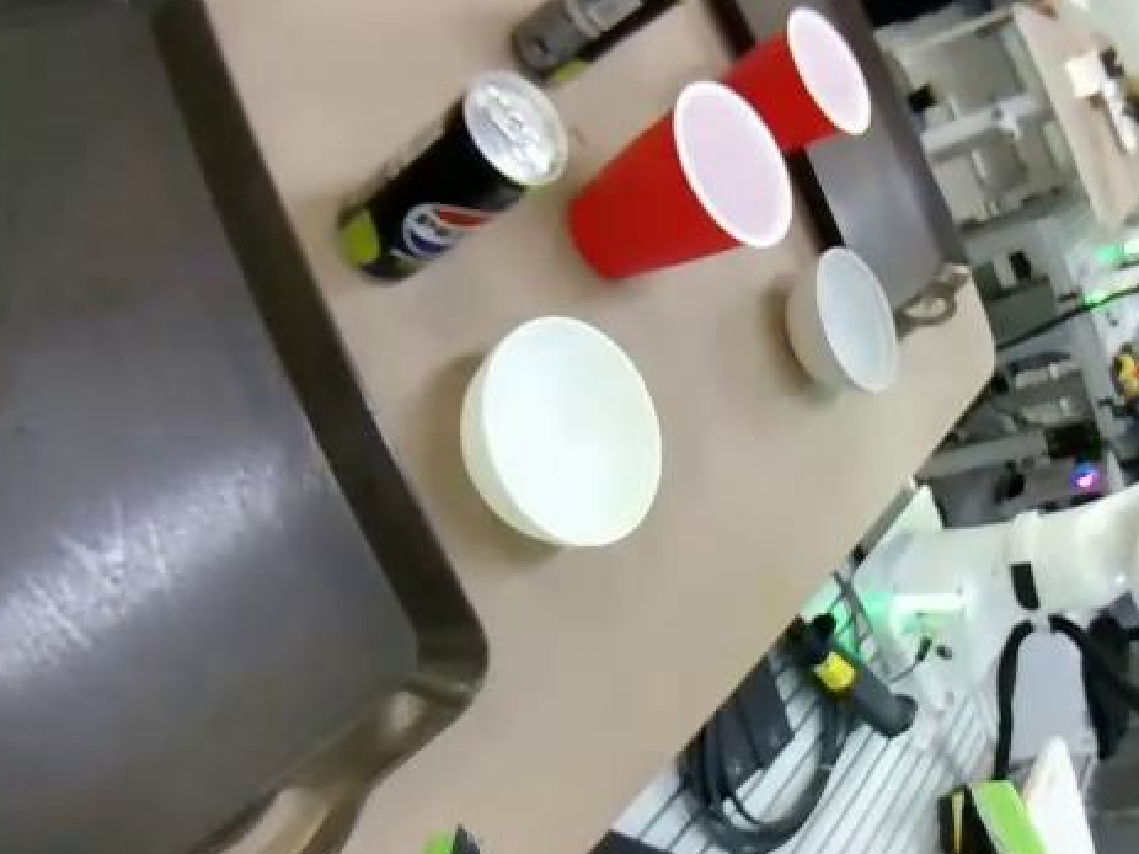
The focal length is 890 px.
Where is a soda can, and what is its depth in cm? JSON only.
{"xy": [498, 143], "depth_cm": 33.9}
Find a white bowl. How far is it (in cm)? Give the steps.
Location: (559, 412)
Opposite edges: (560, 318), (560, 545)
Apparent size = 545 - 318 = 227 px
True size ≈ 11.8 cm
Depth = focal length · true size / apparent size = 890 · 11.8 / 227 = 46.3 cm
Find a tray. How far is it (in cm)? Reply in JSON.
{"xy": [180, 616], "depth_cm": 31.0}
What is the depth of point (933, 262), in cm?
90.5
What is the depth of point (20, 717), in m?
0.246
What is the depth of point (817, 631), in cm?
88.4
